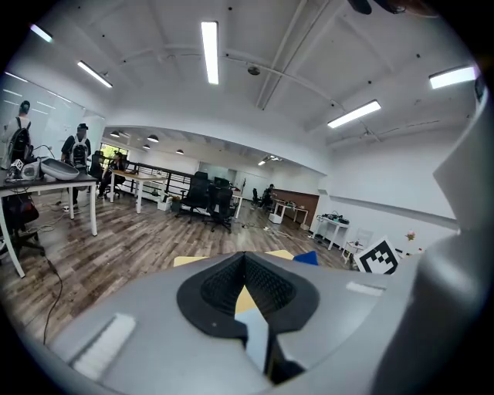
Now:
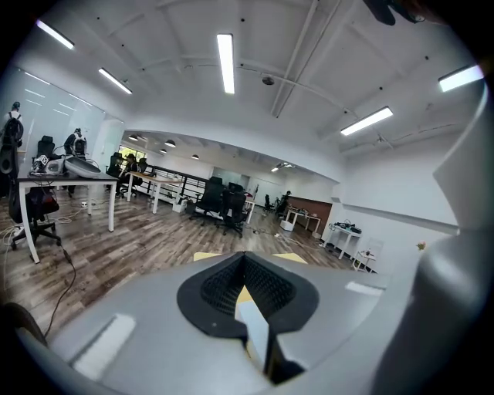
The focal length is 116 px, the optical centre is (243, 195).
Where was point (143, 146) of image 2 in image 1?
[125, 142]
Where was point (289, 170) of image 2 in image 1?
[276, 163]
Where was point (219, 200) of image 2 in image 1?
[205, 196]
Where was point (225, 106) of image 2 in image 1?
[209, 98]
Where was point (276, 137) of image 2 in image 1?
[263, 130]
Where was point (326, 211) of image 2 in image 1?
[314, 202]
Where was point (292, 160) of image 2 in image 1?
[280, 153]
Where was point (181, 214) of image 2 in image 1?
[166, 212]
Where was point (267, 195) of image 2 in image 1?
[255, 189]
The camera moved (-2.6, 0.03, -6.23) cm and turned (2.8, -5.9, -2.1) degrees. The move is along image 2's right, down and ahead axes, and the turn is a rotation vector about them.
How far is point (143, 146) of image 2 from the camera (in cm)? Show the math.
In image 1: (125, 142)
Lens distortion: too large to triangulate
Estimated depth ~ 472.0 cm
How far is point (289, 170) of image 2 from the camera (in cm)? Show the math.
In image 1: (276, 163)
Lens distortion: small
Corrected for the turn = (276, 163) rotated by (-2.8, 5.9, 2.1) degrees = (290, 169)
Disparity in x = 290 - 289 = 1 px, too small to triangulate
Estimated depth ~ 517.2 cm
